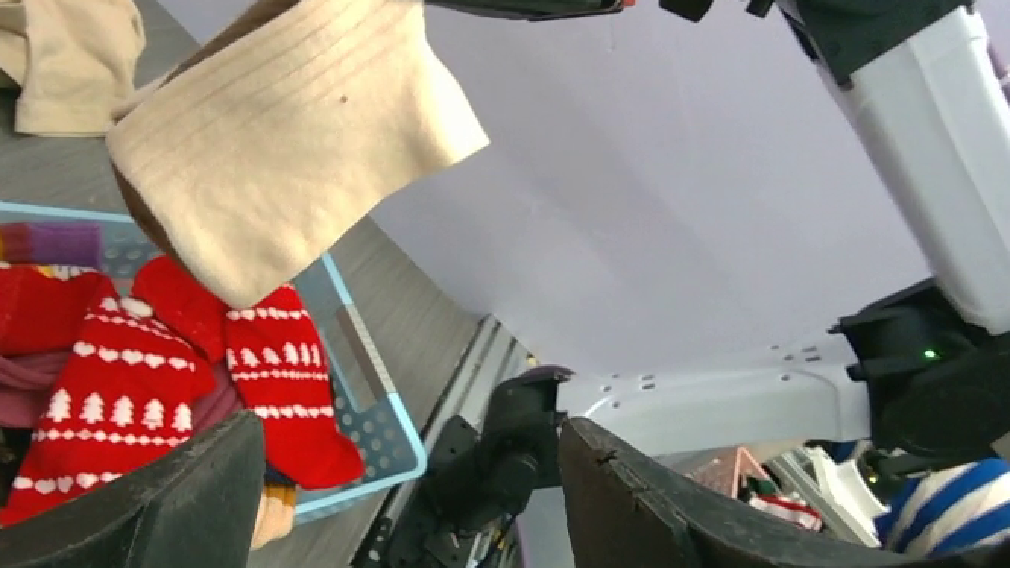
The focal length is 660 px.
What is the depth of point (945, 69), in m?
0.30
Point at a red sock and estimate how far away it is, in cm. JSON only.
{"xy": [34, 299], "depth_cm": 35.8}
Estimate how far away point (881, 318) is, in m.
0.41
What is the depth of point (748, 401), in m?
0.42
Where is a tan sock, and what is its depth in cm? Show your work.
Pixel: (310, 113)
Endpoints: (143, 227), (424, 34)
Size in pixels = √((424 − 143)² + (227 − 34)²) = 341 px
Physical size ≈ 12.2 cm
Distance = focal length × physical size / size in pixels = 660 × 12.2 / 341 = 23.6 cm
